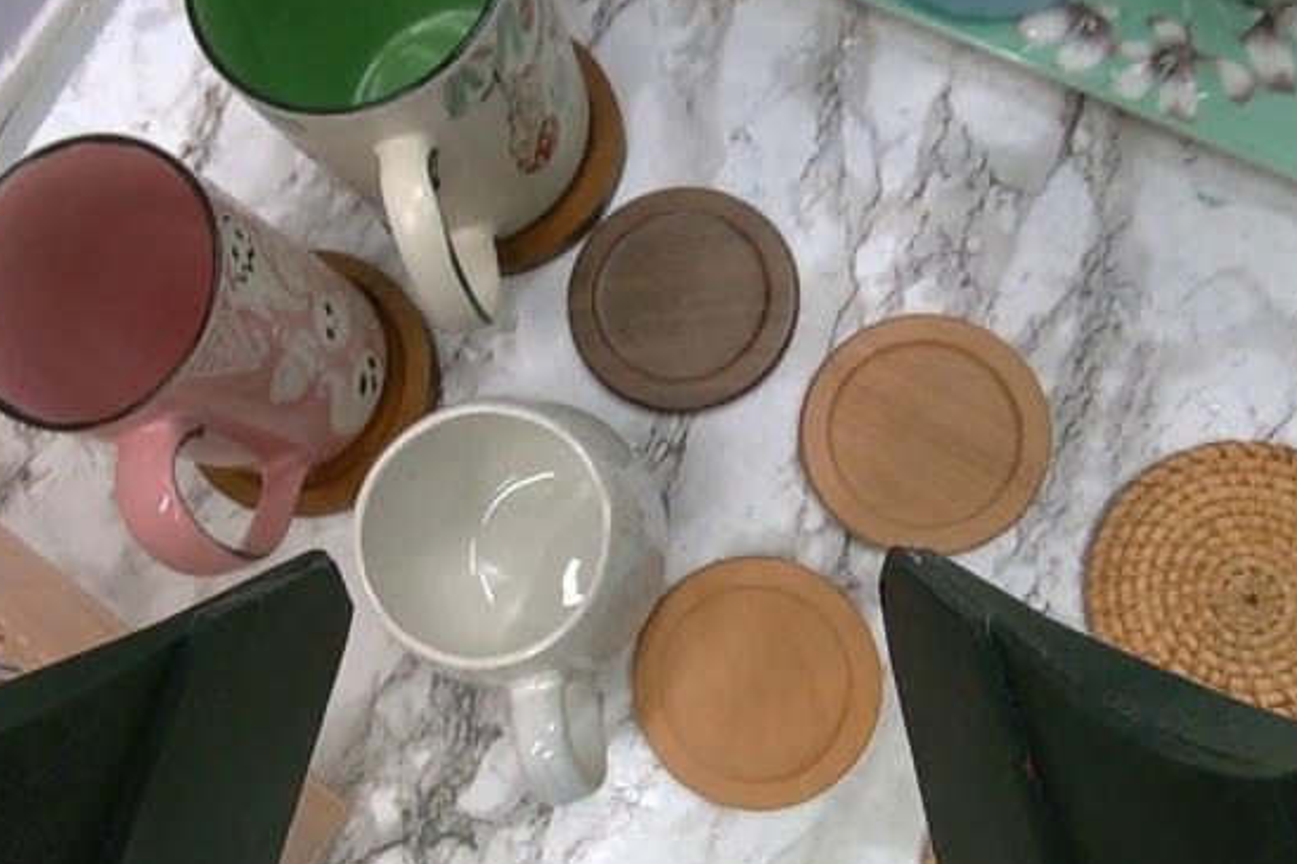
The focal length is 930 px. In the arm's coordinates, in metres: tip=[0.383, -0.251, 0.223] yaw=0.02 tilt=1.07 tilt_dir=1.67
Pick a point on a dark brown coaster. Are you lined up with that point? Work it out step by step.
Dark brown coaster: at (682, 282)
Where the gripper would land if lowered straight down: (712, 605)
Error right in the picture ≈ -0.009 m
Error up in the picture ≈ 0.123 m
Picture right, in the arm's axes = (cos(yaw), sin(yaw)) = (cos(0.02), sin(0.02)) = (1.000, 0.020)
Picture up, in the arm's axes = (-sin(yaw), cos(yaw)) = (-0.020, 1.000)
Move = error right × picture right + error up × picture up = -0.009 × (1.000, 0.020) + 0.123 × (-0.020, 1.000) = (-0.011, 0.123) m
Goal = tip + move = (0.383, -0.251) + (-0.011, 0.123) = (0.372, -0.128) m
Distance to move = √((-0.011)² + 0.123²) = 0.123 m
Lined up (within 0.02 m)? 0.123 ≥ 0.02, so no
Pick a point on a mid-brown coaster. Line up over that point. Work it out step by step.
Mid-brown coaster: at (924, 417)
Where the gripper would land if lowered straight down: (712, 605)
Error right in the picture ≈ 0.079 m
Error up in the picture ≈ 0.066 m
Picture right, in the arm's axes = (cos(yaw), sin(yaw)) = (cos(0.02), sin(0.02)) = (1.000, 0.020)
Picture up, in the arm's axes = (-sin(yaw), cos(yaw)) = (-0.020, 1.000)
Move = error right × picture right + error up × picture up = 0.079 × (1.000, 0.020) + 0.066 × (-0.020, 1.000) = (0.078, 0.068) m
Goal = tip + move = (0.383, -0.251) + (0.078, 0.068) = (0.461, -0.183) m
Distance to move = √(0.078² + 0.068²) = 0.103 m
Lined up before moving (within 0.02 m)? 0.103 ≥ 0.02, so no
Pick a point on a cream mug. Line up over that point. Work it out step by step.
Cream mug: at (510, 519)
Where the gripper would land if lowered straight down: (712, 605)
Error right in the picture ≈ -0.073 m
Error up in the picture ≈ 0.031 m
Picture right, in the arm's axes = (cos(yaw), sin(yaw)) = (cos(0.02), sin(0.02)) = (1.000, 0.020)
Picture up, in the arm's axes = (-sin(yaw), cos(yaw)) = (-0.020, 1.000)
Move = error right × picture right + error up × picture up = -0.073 × (1.000, 0.020) + 0.031 × (-0.020, 1.000) = (-0.074, 0.030) m
Goal = tip + move = (0.383, -0.251) + (-0.074, 0.030) = (0.309, -0.221) m
Distance to move = √((-0.074)² + 0.030²) = 0.080 m
Lined up before moving (within 0.02 m)? 0.080 ≥ 0.02, so no
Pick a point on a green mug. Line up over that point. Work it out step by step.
Green mug: at (377, 10)
Where the gripper would land if lowered straight down: (712, 605)
Error right in the picture ≈ -0.118 m
Error up in the picture ≈ 0.221 m
Picture right, in the arm's axes = (cos(yaw), sin(yaw)) = (cos(0.02), sin(0.02)) = (1.000, 0.020)
Picture up, in the arm's axes = (-sin(yaw), cos(yaw)) = (-0.020, 1.000)
Move = error right × picture right + error up × picture up = -0.118 × (1.000, 0.020) + 0.221 × (-0.020, 1.000) = (-0.122, 0.219) m
Goal = tip + move = (0.383, -0.251) + (-0.122, 0.219) = (0.261, -0.032) m
Distance to move = √((-0.122)² + 0.219²) = 0.251 m
Lined up before moving (within 0.02 m)? 0.251 ≥ 0.02, so no
